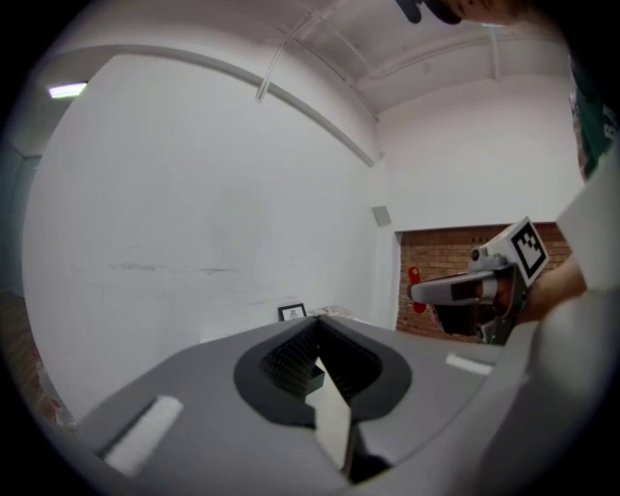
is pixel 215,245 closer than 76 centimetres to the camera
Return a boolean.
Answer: True
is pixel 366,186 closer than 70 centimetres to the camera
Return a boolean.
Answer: False
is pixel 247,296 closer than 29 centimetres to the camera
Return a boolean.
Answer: False
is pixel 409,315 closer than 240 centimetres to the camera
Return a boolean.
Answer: True
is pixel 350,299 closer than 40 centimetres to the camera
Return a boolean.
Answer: False
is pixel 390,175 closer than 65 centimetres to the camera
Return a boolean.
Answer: False
